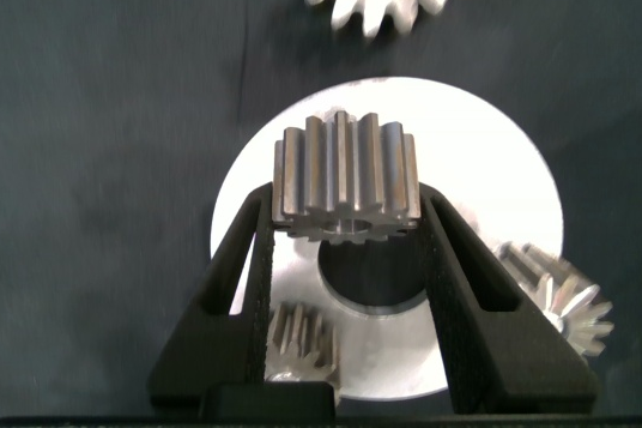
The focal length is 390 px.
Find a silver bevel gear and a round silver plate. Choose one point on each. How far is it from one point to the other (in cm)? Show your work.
Silver bevel gear: at (346, 193), depth ~ 9.9 cm
Round silver plate: at (480, 160), depth ~ 13.4 cm
Offset in the image plane ~ 5.2 cm
Depth offset = 13.4 - 9.9 = 3.5 cm
Straight-line distance = sqrt(offset in the image plane**2 + depth offset**2) = sqrt(5.2**2 + 3.5**2) = 6.3 cm
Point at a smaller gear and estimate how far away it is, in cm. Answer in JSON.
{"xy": [302, 351], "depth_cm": 14.8}
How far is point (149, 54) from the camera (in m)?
0.143
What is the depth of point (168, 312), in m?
0.178
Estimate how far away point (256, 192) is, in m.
0.117
